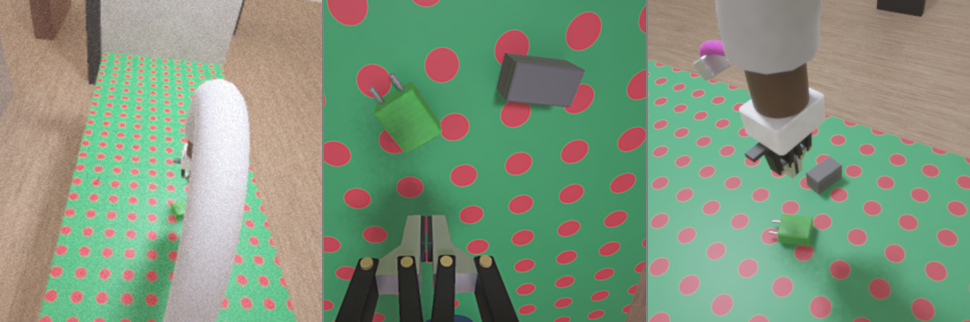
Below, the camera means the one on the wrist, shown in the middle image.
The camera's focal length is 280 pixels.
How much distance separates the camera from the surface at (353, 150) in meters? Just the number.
0.240
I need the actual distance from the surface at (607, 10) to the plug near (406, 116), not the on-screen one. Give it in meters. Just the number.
0.169
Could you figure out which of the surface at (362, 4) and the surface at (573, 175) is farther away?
surface at (573, 175)
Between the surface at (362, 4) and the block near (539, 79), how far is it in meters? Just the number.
0.135
